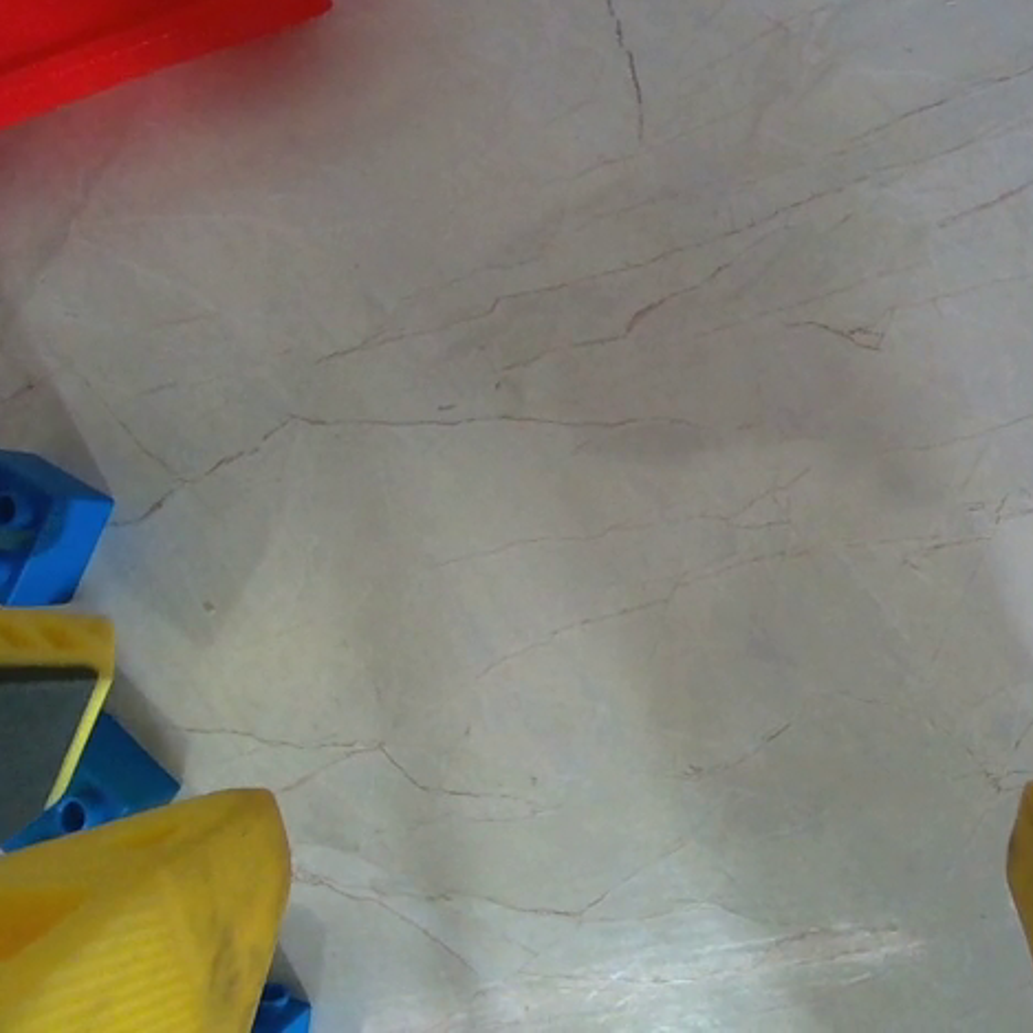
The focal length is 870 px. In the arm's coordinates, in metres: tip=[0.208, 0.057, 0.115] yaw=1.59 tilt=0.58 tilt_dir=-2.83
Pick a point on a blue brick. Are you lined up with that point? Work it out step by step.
Blue brick: at (18, 520)
Going straight down, the gripper lands at: (730, 706)
Error right in the picture ≈ -0.171 m
Error up in the picture ≈ 0.044 m
Picture right, in the arm's axes = (cos(yaw), sin(yaw)) = (cos(1.59), sin(1.59)) = (-0.019, 1.000)
Picture up, in the arm's axes = (-sin(yaw), cos(yaw)) = (-1.000, -0.019)
Move = error right * picture right + error up * picture up = -0.171 * (-0.019, 1.000) + 0.044 * (-1.000, -0.019) = (-0.041, -0.172) m
Goal = tip + move = (0.208, 0.057) + (-0.041, -0.172) = (0.167, -0.115) m
Distance to move = sqrt((-0.041)^2 + (-0.172)^2) = 0.177 m
Lined up (within 0.02 m)? 0.177 >= 0.02, so no
